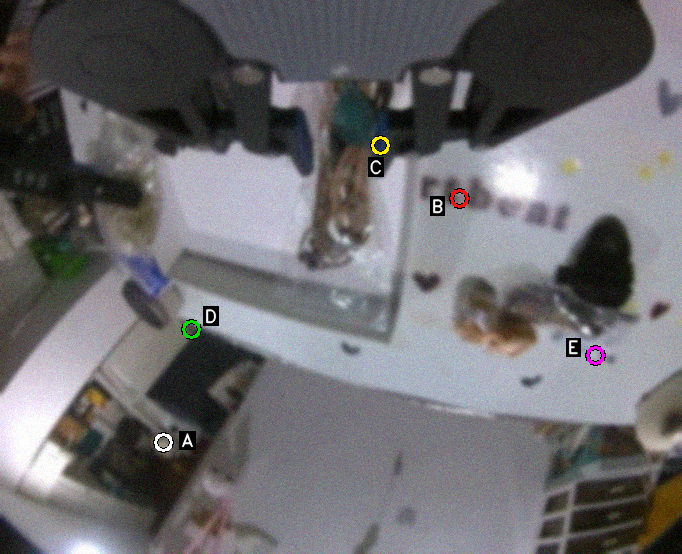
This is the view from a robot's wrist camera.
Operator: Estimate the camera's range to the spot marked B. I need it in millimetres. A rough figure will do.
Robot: 250
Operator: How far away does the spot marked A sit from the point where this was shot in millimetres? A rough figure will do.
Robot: 2017
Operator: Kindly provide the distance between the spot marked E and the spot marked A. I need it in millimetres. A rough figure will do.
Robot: 2993
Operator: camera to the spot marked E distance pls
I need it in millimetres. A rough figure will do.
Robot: 280
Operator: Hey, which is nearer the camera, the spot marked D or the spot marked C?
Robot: spot marked C
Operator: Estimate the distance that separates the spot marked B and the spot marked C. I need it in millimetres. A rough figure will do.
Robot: 161
